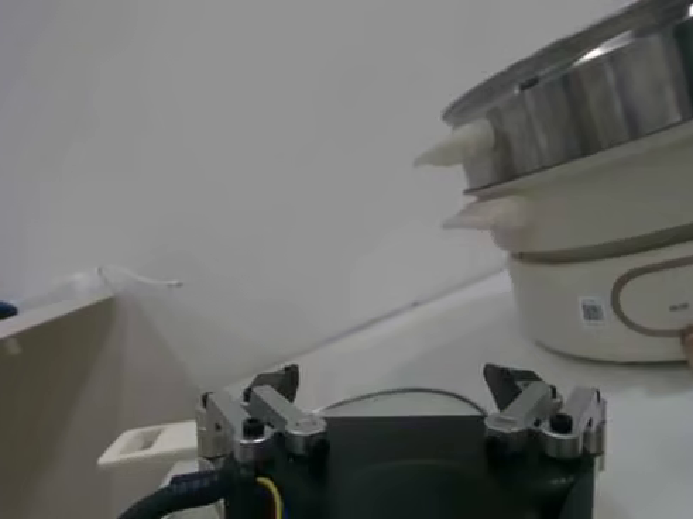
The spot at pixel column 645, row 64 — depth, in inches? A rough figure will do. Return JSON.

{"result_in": 10}

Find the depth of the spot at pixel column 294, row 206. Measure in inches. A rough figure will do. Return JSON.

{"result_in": 29}

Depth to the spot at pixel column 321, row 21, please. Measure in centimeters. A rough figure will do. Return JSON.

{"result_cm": 70}

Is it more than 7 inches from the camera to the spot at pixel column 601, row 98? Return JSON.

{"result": true}

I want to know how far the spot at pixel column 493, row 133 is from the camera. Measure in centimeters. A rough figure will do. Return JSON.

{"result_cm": 33}

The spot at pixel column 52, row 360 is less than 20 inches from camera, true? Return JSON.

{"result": false}

